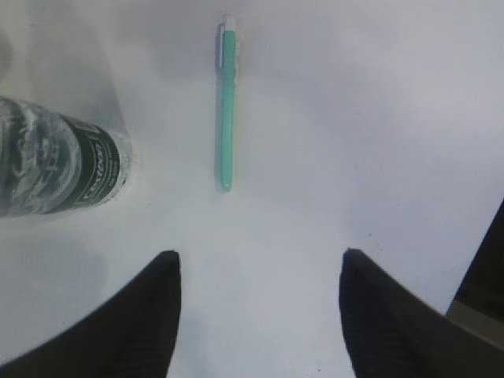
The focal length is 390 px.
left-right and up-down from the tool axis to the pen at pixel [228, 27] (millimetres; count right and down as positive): (-21, -73)
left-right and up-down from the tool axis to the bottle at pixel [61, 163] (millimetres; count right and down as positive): (-100, -8)
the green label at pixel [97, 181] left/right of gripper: left
